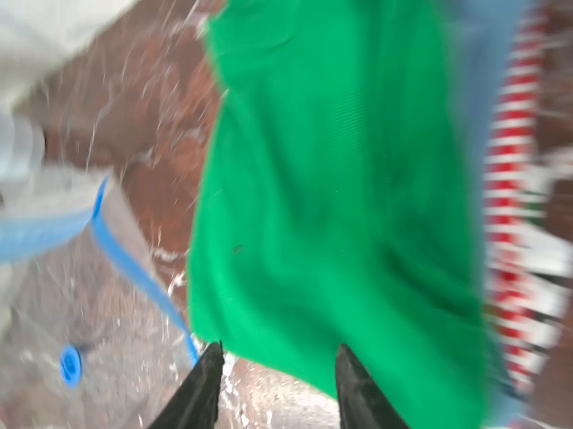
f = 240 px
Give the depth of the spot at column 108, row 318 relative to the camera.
32.0 cm.
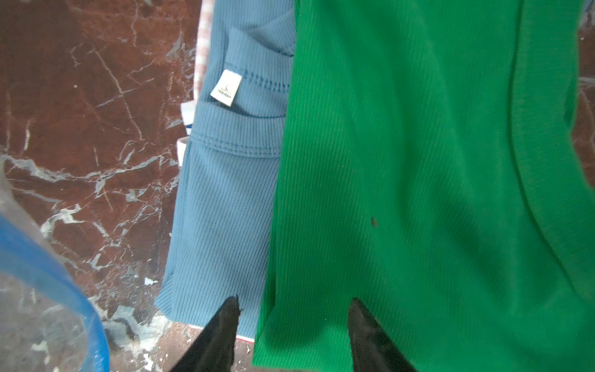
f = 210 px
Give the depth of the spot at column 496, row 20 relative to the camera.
9.7 cm.
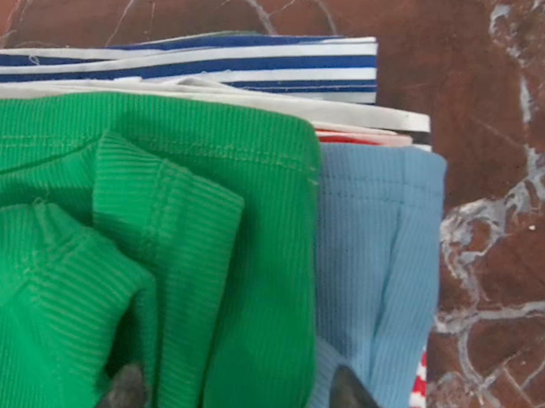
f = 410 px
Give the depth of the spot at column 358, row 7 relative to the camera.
20.1 cm.
